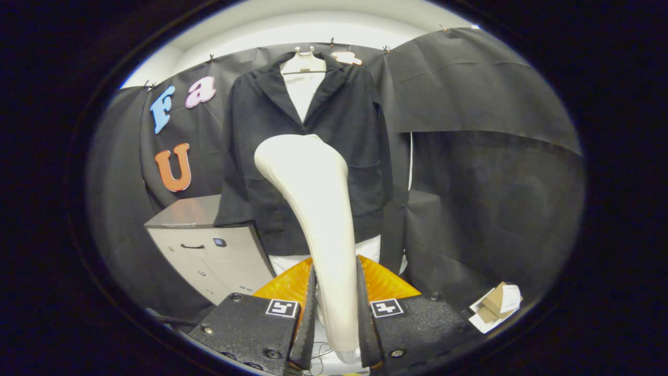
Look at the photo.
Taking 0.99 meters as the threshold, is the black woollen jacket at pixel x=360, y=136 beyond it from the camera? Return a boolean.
False
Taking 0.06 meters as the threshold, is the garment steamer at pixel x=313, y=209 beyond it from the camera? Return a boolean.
True
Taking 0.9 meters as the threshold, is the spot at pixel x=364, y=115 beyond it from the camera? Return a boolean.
False
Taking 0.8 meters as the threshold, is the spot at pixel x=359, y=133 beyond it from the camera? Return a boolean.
False
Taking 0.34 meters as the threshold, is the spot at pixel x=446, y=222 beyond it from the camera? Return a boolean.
True
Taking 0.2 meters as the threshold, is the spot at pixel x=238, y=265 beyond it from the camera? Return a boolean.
True
